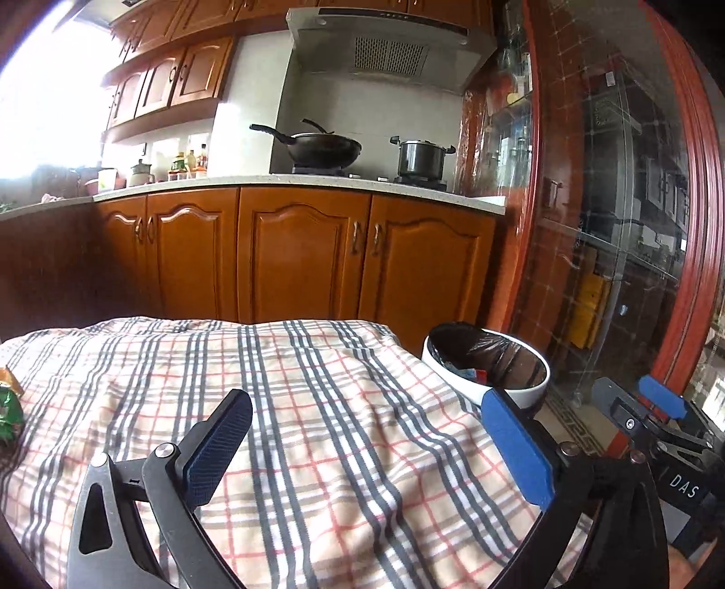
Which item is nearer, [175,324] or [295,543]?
[295,543]

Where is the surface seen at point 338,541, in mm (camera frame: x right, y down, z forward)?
(-17, 145, 133)

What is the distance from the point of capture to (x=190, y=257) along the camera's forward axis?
3.127 ft

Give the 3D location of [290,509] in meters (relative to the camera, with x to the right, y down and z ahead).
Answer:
(-0.054, 0.144, 0.161)

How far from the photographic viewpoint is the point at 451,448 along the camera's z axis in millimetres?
236

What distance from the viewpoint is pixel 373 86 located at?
1.22 m

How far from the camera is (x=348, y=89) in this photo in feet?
4.01

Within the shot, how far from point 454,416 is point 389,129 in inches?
58.93

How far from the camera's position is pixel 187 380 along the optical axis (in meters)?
0.28

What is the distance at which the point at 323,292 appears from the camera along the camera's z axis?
1.01 m

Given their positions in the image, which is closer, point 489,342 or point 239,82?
point 489,342

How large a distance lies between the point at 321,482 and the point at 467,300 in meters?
0.95

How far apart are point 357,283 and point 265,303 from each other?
357 millimetres

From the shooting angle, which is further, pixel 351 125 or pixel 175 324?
pixel 351 125

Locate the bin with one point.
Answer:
(484,385)

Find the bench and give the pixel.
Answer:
(271, 183)

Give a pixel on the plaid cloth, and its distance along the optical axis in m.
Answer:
(316, 407), 0.282 m

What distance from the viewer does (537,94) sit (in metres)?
0.66

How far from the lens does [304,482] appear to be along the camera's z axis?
188 millimetres

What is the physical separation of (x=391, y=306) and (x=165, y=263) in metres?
0.95
